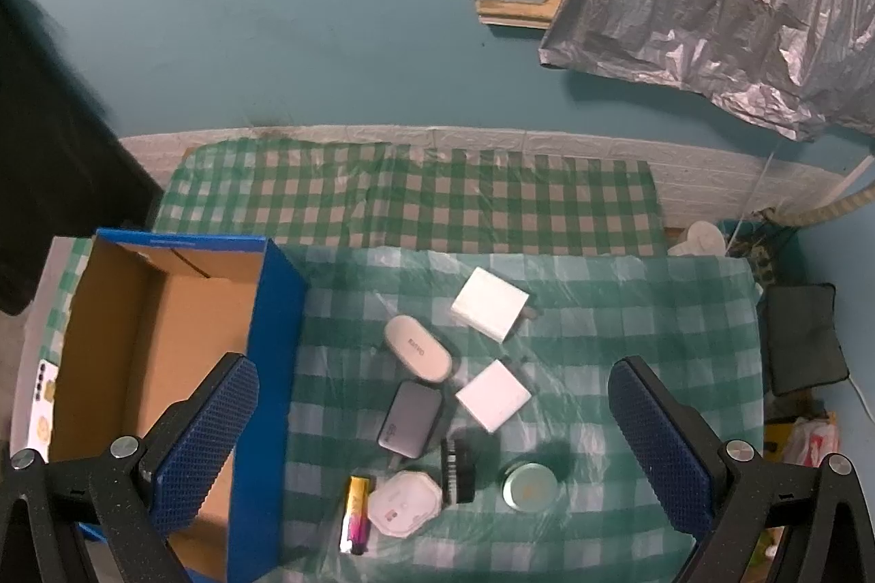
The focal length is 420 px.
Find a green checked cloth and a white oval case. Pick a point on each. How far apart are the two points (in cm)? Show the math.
Green checked cloth: at (621, 319), depth ≈ 38.9 cm
White oval case: at (418, 347), depth ≈ 36.4 cm
Offset in the image plane ≈ 20.4 cm
Depth offset = 38.9 - 36.4 = 2.5 cm
Straight-line distance = √(offset in the image plane² + depth offset²) = √(20.4² + 2.5²) = 20.6 cm
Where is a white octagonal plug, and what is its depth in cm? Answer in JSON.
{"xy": [405, 502], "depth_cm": 30.8}
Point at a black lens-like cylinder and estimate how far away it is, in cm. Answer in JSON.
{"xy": [458, 470], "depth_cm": 28.9}
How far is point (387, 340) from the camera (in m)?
0.37
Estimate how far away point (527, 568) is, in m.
0.29
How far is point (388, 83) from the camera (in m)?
0.76
